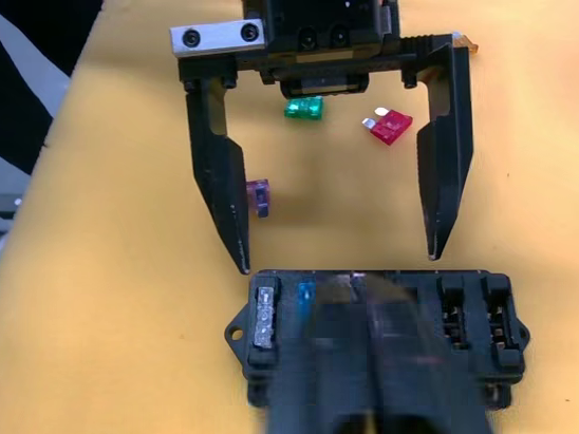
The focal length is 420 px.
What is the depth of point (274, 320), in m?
0.131
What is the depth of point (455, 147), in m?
0.142
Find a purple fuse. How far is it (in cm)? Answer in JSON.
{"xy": [258, 189], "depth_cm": 17.9}
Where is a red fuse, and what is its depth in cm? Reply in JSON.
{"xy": [394, 121], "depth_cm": 19.7}
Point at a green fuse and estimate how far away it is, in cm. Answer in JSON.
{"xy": [300, 108], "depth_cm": 20.1}
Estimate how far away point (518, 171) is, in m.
0.185
